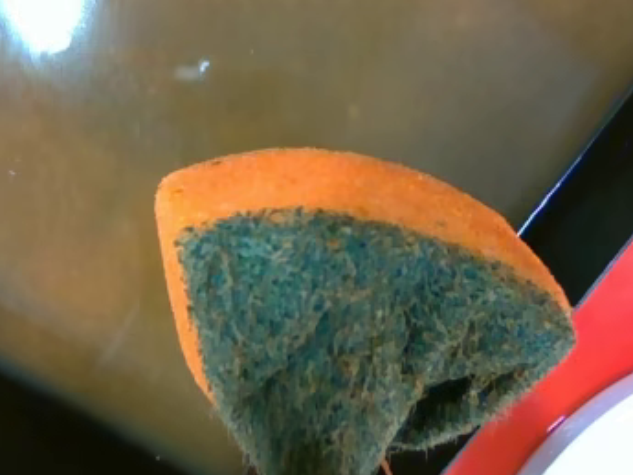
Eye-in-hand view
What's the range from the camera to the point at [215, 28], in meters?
0.158 m
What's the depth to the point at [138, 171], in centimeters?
16.3 cm
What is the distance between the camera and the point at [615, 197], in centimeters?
15.9 cm
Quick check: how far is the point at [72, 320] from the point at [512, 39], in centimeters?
14.7 cm
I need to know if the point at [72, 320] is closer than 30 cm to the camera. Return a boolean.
True
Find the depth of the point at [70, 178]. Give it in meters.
0.161 m
